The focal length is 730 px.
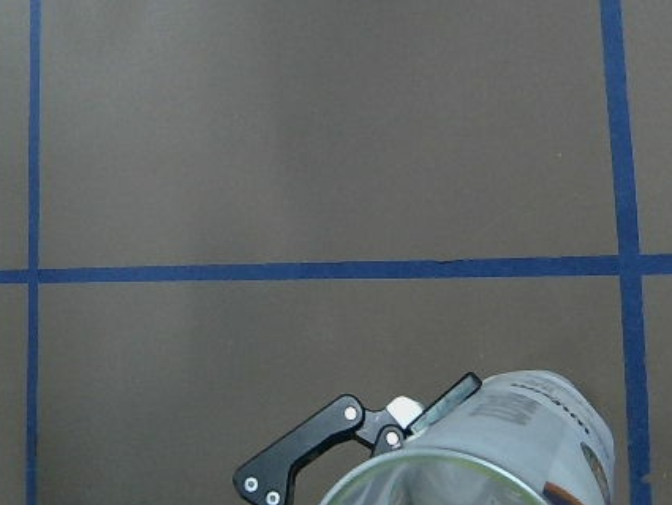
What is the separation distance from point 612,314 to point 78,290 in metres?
0.350

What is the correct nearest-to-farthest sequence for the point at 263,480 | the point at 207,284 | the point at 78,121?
the point at 263,480 → the point at 207,284 → the point at 78,121

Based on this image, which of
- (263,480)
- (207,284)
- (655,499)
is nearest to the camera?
(263,480)

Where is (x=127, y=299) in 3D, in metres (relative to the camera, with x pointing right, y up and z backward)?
(-0.141, -0.032, -0.494)

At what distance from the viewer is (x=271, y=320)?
0.448m

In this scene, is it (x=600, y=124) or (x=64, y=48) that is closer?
(x=600, y=124)

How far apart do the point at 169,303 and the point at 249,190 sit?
93 millimetres

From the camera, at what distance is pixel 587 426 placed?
0.289m

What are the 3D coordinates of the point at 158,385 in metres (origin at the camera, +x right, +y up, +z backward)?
(-0.116, -0.087, -0.482)

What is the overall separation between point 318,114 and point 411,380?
16.5 centimetres

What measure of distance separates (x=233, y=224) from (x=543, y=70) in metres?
0.207

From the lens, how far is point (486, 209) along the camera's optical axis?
39.4cm

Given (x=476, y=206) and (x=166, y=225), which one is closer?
(x=476, y=206)

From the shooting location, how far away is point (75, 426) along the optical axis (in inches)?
20.13

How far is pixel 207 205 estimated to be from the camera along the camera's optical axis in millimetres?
468

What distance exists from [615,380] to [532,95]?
152 millimetres

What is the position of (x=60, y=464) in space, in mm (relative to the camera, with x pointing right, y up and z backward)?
(-192, -147, -516)

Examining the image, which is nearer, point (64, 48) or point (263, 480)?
point (263, 480)

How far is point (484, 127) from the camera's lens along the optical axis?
1.294ft

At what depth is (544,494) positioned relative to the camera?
0.624 ft

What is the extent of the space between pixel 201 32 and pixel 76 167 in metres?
0.134

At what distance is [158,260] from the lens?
0.484 m

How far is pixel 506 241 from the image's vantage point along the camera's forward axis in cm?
38.9
